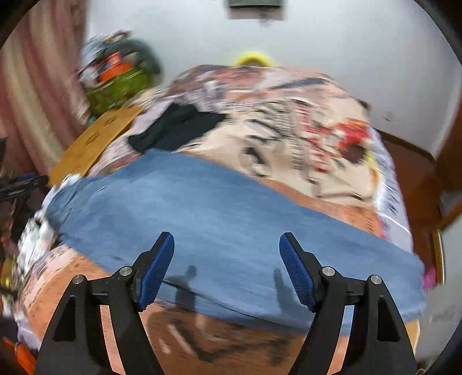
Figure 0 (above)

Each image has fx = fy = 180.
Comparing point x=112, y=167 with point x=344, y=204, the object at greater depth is point x=112, y=167.
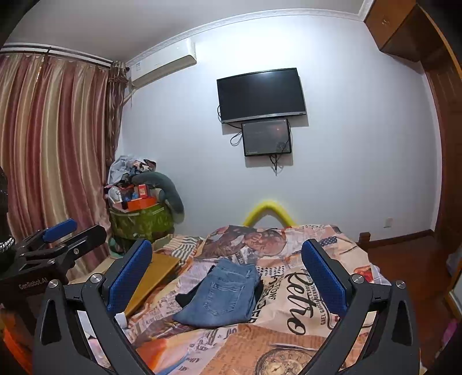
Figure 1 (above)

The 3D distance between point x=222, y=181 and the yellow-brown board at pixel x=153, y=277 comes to 1110 millimetres.
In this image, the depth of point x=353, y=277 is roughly 72 millimetres.
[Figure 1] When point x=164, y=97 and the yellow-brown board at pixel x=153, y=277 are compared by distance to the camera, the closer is the yellow-brown board at pixel x=153, y=277.
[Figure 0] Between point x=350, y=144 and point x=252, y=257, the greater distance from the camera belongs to point x=350, y=144.
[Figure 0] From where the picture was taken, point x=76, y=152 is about 567 millimetres away.
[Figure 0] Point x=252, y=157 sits 318 millimetres from the camera.
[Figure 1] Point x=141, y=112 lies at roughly 1797 millimetres from the camera.
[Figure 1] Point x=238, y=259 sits 742 millimetres from the camera.
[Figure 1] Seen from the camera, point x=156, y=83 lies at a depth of 1674 millimetres.
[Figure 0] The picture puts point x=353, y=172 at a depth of 315 millimetres.
